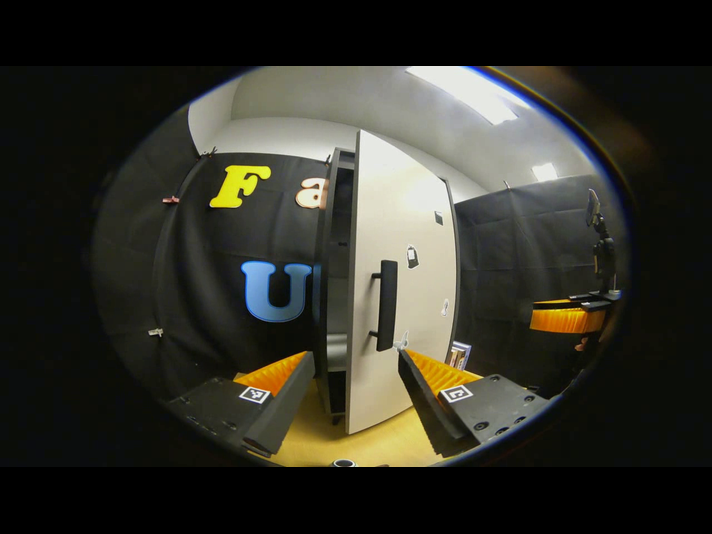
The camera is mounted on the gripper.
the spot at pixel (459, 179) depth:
158.5 centimeters
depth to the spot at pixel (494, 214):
92.5 centimeters
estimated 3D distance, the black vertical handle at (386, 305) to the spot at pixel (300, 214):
71.6 centimeters
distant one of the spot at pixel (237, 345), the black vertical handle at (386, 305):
The spot at pixel (237, 345)
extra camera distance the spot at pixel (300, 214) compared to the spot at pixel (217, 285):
17.3 centimeters
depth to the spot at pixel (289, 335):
73.3 centimeters
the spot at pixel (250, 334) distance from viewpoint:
67.0 centimeters
